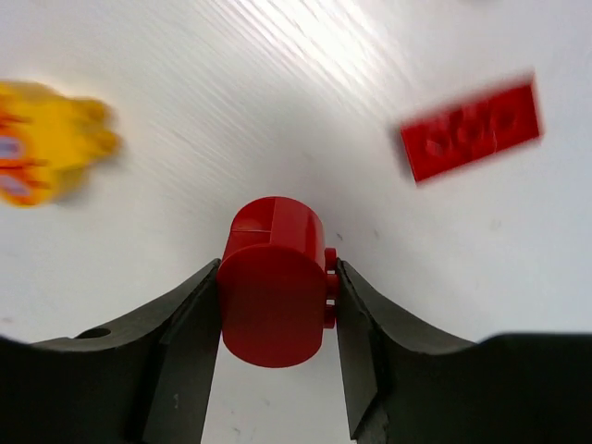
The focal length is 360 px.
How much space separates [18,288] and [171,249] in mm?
114

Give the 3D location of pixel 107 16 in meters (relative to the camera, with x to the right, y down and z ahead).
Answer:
(-0.101, -0.114, 0.192)

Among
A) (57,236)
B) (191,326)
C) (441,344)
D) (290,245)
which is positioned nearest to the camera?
(441,344)

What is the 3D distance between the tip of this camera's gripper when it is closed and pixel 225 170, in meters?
0.091

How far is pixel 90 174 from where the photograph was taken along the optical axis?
0.719 feet

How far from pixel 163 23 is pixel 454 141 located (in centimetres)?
16.8

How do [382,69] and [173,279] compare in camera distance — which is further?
[173,279]

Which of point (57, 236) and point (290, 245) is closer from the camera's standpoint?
point (290, 245)

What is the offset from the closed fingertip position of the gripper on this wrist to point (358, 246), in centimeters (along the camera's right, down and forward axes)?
(4.5, -0.5, 8.0)

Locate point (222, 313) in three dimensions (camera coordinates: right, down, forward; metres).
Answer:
(-0.026, 0.030, 0.128)

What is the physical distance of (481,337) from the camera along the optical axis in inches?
9.76

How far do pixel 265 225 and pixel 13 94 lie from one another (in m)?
0.149

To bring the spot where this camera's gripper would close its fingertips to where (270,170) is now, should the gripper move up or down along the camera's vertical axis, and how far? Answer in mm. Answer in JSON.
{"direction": "up", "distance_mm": 50}

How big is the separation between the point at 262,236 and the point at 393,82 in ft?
0.435

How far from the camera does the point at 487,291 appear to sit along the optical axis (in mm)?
237

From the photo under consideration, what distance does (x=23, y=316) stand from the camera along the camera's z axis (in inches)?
9.95

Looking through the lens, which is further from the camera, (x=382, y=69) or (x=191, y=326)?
(x=382, y=69)

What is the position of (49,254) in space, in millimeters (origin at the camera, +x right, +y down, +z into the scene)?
(-163, 18, 237)

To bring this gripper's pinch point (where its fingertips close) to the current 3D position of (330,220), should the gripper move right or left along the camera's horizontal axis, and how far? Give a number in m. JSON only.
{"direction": "right", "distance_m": 0.027}

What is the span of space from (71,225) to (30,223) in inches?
1.08

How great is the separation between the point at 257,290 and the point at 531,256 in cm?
19.4

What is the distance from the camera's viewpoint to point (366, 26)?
19.1 centimetres

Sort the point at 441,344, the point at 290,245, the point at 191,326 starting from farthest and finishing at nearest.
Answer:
the point at 290,245 > the point at 191,326 > the point at 441,344

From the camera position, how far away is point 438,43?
0.192 metres

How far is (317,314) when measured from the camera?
0.421ft

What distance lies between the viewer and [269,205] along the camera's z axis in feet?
0.438

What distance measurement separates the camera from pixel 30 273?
242mm
